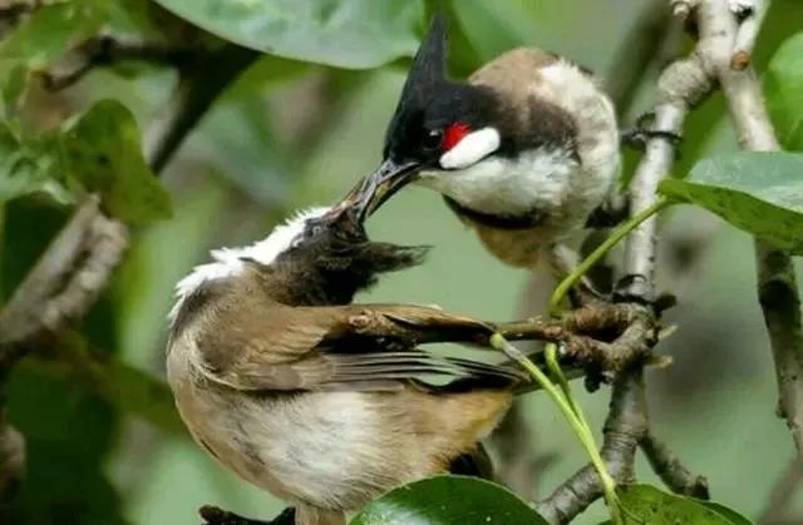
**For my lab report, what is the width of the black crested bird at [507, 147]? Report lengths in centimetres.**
approx. 6.1 centimetres

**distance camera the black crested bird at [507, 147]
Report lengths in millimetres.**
approx. 650 millimetres

